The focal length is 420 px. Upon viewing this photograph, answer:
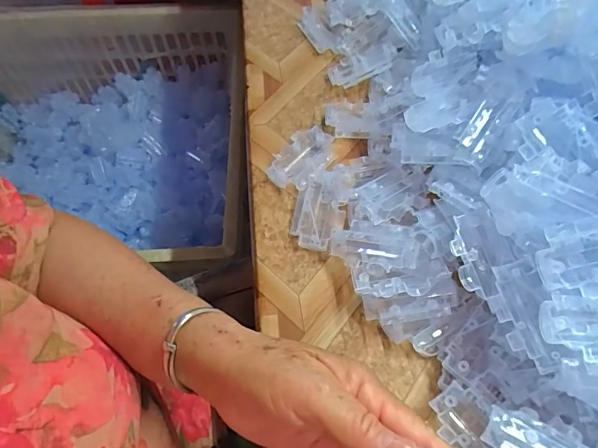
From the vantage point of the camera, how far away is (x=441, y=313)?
306 millimetres

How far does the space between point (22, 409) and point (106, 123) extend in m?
0.92

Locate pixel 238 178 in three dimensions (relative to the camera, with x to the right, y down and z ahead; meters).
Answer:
(-0.102, -0.076, 0.713)

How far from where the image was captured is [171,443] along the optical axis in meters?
0.32

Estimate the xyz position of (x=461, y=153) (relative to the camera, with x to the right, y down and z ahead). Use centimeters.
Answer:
(12.6, -5.4, 32.8)

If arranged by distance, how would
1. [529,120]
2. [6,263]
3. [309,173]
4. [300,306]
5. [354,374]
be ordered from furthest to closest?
1. [309,173]
2. [300,306]
3. [529,120]
4. [6,263]
5. [354,374]

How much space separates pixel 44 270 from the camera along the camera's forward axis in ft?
0.98

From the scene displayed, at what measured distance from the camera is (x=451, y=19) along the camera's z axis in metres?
0.36

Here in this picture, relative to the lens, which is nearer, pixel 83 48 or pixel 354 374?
pixel 354 374

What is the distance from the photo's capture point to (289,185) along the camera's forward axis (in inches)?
15.14

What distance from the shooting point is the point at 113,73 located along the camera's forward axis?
3.559 feet

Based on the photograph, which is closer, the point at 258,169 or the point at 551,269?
the point at 551,269

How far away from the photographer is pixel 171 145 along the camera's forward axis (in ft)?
3.12

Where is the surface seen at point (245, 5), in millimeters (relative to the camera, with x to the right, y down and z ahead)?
(-62, -255, 498)

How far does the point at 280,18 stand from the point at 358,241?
30.0cm

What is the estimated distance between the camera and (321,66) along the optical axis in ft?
1.49

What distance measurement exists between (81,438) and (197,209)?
2.272 feet

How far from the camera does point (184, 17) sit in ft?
3.11

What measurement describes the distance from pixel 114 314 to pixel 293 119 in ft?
0.83

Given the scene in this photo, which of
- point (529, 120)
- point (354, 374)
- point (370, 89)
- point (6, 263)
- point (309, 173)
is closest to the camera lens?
point (354, 374)

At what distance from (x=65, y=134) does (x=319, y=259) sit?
1005mm

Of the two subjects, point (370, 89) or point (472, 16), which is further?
point (370, 89)

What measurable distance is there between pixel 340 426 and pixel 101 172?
930mm
